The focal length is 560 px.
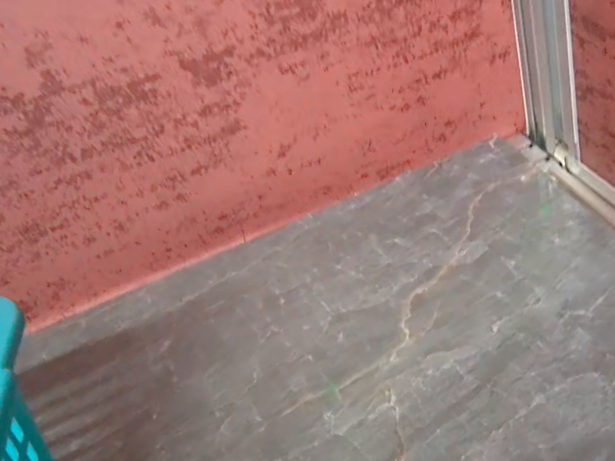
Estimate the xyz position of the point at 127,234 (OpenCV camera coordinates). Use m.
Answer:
(-0.127, 0.007, 0.482)

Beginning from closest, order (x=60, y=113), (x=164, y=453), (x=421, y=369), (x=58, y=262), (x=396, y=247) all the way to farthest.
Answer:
(x=421, y=369) < (x=164, y=453) < (x=396, y=247) < (x=60, y=113) < (x=58, y=262)

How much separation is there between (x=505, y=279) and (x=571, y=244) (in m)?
0.048

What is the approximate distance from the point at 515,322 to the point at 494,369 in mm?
34

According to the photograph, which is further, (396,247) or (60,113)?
(60,113)

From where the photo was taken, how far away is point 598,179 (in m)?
0.445

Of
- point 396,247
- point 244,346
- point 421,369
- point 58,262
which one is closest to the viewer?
point 421,369

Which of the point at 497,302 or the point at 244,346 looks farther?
the point at 244,346

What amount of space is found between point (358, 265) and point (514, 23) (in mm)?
235

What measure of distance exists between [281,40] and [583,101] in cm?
24.3

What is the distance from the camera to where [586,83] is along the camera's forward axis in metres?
0.436

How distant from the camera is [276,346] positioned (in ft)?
1.172

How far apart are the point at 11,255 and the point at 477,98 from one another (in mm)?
370

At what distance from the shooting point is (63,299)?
0.498 metres

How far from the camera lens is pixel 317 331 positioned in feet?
1.157

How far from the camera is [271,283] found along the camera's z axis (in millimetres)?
414

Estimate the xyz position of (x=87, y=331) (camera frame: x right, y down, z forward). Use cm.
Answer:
(-14.7, 7.0, 44.9)

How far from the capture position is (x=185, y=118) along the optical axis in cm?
45.1

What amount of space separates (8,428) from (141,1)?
0.919ft

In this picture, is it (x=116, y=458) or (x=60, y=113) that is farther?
(x=60, y=113)

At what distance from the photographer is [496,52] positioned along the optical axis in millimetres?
467

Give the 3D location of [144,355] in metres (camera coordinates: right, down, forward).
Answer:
(-0.099, 0.078, 0.398)

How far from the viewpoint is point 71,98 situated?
437mm
